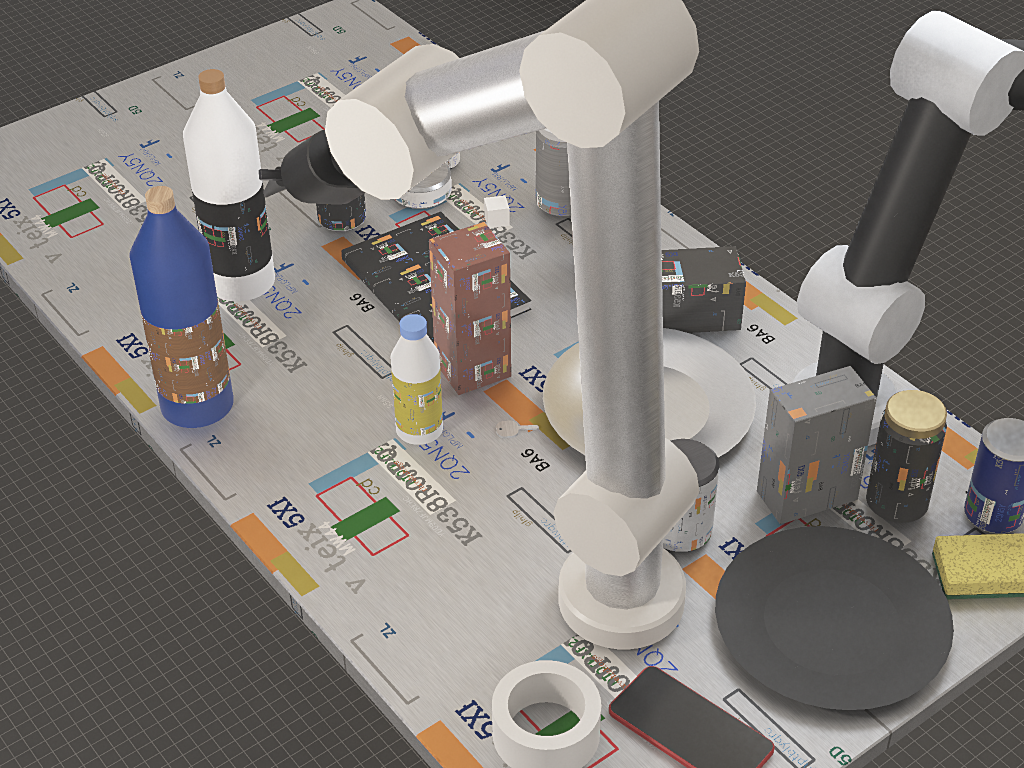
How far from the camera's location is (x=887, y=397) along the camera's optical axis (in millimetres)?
2015

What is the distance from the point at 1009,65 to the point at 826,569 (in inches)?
22.20

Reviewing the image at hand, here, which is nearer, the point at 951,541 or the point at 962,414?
the point at 951,541

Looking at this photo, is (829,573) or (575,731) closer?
(575,731)

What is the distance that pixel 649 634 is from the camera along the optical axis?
5.822 feet

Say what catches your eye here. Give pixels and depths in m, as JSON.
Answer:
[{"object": "plate", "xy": [834, 618], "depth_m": 1.811}]

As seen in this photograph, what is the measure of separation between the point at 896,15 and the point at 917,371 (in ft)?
4.243

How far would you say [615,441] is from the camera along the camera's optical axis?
5.334 feet

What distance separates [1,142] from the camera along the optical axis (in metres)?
2.472

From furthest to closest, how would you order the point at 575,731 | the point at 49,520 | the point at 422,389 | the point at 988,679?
the point at 49,520 > the point at 988,679 > the point at 422,389 > the point at 575,731

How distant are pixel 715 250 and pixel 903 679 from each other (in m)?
0.637

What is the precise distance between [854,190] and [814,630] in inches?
79.10

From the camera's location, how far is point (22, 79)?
13.088ft

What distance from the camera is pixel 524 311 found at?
2.186 meters

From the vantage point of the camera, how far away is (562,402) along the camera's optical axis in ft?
6.708

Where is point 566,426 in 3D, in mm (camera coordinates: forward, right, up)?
(2011, 64, -50)

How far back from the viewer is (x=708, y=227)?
355.8 cm

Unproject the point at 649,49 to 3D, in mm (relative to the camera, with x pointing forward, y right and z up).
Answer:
(1364, 109, 266)
